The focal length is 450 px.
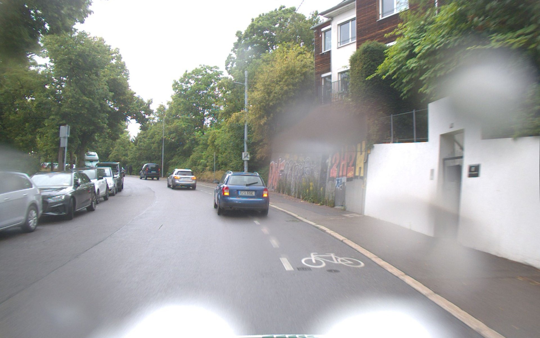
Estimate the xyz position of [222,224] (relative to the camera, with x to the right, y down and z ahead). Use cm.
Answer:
(-146, 155, 1263)

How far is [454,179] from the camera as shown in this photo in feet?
32.8

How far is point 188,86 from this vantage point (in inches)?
2355

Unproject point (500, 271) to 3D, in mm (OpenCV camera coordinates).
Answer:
(3376, 1500, 6790)

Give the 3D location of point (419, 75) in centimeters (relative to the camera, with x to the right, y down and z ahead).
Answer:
(391, -234, 1225)

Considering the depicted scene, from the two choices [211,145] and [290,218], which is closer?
[290,218]

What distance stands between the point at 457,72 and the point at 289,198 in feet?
45.2

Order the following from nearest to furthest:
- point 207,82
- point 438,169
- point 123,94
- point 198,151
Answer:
point 438,169
point 123,94
point 198,151
point 207,82

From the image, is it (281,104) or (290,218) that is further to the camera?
(281,104)

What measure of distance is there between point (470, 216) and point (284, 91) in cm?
2134

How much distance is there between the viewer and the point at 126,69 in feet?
122

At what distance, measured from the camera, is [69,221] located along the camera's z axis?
521 inches

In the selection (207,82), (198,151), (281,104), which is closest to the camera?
(281,104)

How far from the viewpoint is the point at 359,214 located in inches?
605

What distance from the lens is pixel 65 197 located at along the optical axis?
13334mm

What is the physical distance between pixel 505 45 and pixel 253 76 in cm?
3185

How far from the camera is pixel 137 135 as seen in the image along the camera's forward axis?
77.4 meters

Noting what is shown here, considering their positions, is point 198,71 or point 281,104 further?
point 198,71

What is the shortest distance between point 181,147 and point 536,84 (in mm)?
59326

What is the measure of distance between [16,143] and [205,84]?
2674 centimetres

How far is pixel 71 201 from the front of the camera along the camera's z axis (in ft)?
44.0

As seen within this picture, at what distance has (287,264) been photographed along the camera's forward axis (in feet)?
24.2

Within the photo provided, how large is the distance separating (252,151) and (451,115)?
26.5 metres
